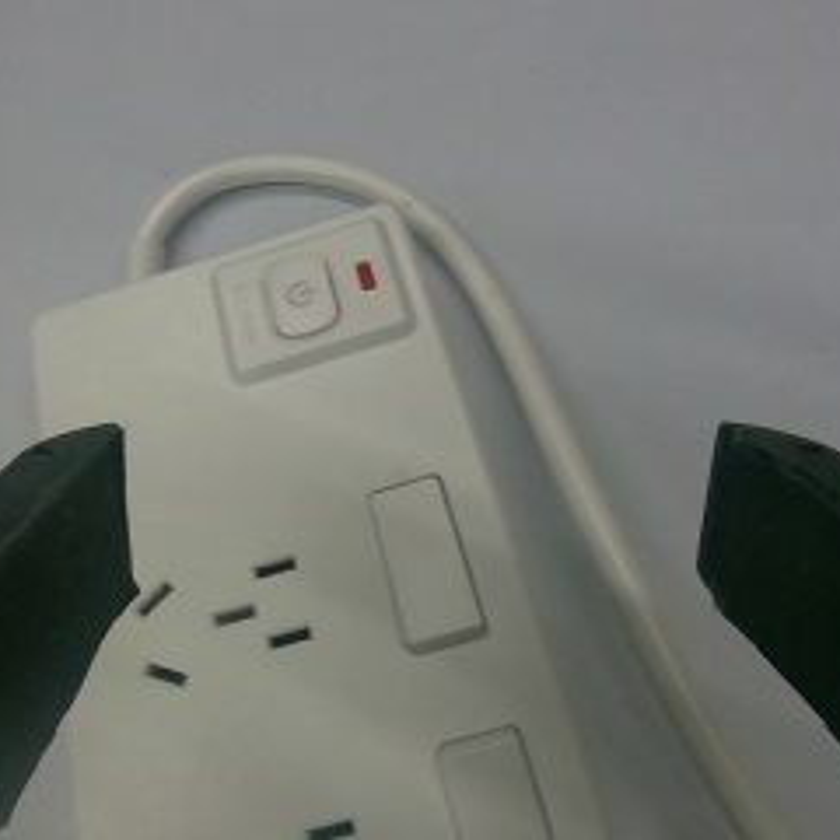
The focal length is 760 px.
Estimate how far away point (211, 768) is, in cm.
12.6
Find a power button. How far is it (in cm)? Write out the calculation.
Position in the image: (299, 278)
Edge pixels: (272, 304), (329, 288)
Apparent size = √((329 - 272)² + (304 - 288)²) = 59 px
Actual size ≈ 1.2 cm
Distance = focal length × actual size / apparent size = 760 × 1.2 / 59 = 15.5 cm
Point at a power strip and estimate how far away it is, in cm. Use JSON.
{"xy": [323, 701], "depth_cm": 12.6}
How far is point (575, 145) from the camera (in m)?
0.186
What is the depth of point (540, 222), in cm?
18.0
